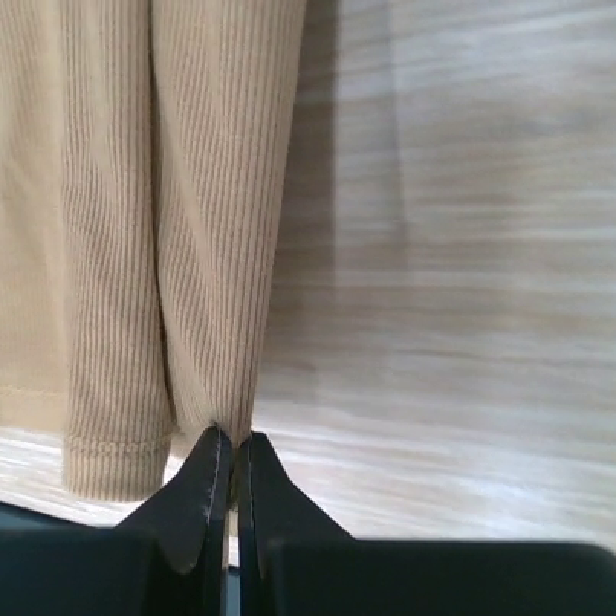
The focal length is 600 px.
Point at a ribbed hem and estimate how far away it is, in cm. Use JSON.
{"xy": [113, 473], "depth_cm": 15.4}
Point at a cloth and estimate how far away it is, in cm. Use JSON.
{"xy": [72, 159], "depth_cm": 14.7}
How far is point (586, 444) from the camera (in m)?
0.146
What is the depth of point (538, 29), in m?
0.111
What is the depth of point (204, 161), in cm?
13.0
